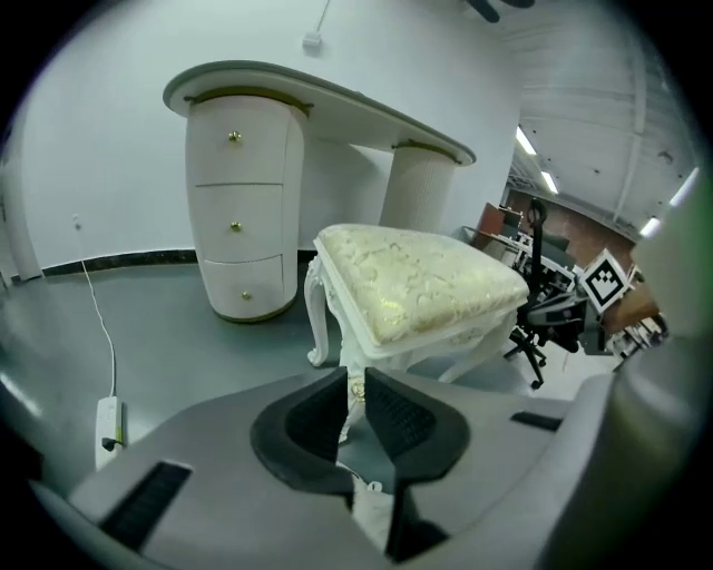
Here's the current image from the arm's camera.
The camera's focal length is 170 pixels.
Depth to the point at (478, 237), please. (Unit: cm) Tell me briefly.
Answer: Relative to the camera, the point at (478, 237) sits at a depth of 121.2 cm.
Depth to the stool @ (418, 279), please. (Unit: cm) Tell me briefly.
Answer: Relative to the camera, the stool @ (418, 279) sits at a depth of 18.4 cm.
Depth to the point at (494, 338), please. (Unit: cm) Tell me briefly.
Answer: Relative to the camera, the point at (494, 338) sits at a depth of 32.0 cm.
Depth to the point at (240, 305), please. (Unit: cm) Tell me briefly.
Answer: Relative to the camera, the point at (240, 305) sits at a depth of 53.2 cm.
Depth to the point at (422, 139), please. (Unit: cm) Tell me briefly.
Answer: Relative to the camera, the point at (422, 139) sits at a depth of 49.5 cm.
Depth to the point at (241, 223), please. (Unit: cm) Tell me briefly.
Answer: Relative to the camera, the point at (241, 223) sits at a depth of 40.6 cm.
